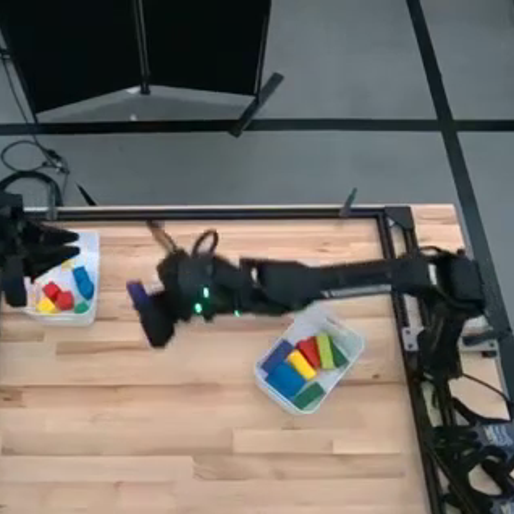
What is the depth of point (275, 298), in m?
0.707
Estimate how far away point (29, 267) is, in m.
0.665
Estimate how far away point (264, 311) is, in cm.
71.1
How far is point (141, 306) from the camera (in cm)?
84.9
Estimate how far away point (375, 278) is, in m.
0.680
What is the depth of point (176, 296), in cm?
78.4
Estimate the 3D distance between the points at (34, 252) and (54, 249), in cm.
3.0
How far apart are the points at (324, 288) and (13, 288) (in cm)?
40.3
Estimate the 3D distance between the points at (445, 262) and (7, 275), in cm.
58.4
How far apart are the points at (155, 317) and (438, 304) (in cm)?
38.5
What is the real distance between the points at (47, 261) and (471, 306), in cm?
56.8
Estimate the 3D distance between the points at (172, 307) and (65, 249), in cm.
19.5
